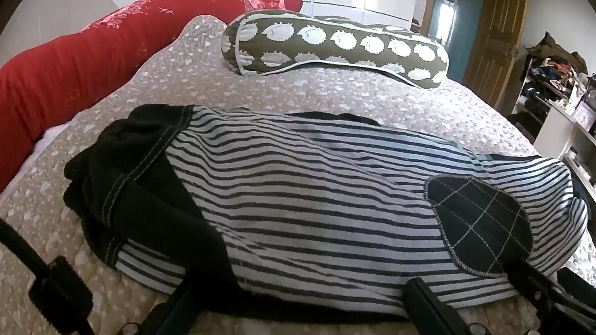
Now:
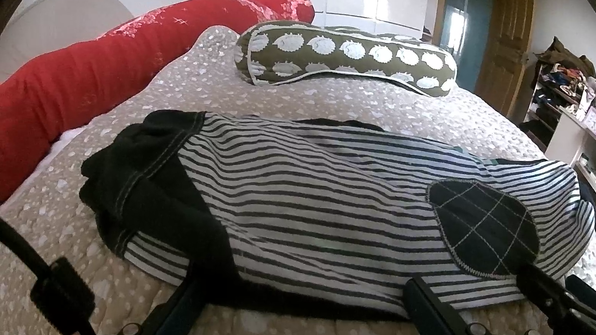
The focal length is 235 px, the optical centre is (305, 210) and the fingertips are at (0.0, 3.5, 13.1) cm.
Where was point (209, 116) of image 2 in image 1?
[197, 110]
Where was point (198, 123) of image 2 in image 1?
[186, 117]
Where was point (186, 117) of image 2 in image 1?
[173, 112]
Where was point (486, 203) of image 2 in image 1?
[482, 200]
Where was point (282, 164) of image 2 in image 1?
[277, 163]
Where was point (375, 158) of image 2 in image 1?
[372, 154]
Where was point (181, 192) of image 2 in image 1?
[172, 194]
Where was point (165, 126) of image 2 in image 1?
[151, 121]
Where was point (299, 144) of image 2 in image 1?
[294, 139]
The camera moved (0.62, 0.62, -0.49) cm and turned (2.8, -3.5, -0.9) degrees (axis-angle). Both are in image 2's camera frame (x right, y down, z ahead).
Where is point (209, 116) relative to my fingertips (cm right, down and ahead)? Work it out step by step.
Match in image 1: (197, 110)
Lens distortion: too large to triangulate
Estimated depth ≈ 16.9 cm
Right of the camera ≈ -7.8 cm
Down from the camera ≈ -7.7 cm
Offset = (right, down, depth) − fingertips = (-7.8, -7.7, 16.9) − (0.0, 3.5, 13.1) = (-7.8, -11.2, 3.8) cm
Would the fingertips close on that exact spot? no
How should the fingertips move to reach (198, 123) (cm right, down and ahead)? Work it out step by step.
Match in image 1: (186, 117)
Lens distortion: too large to triangulate
Estimated depth ≈ 16.1 cm
Right of the camera ≈ -8.3 cm
Down from the camera ≈ -6.8 cm
Offset = (right, down, depth) − fingertips = (-8.3, -6.8, 16.1) − (0.0, 3.5, 13.1) = (-8.3, -10.3, 3.0) cm
Would the fingertips close on that exact spot? no
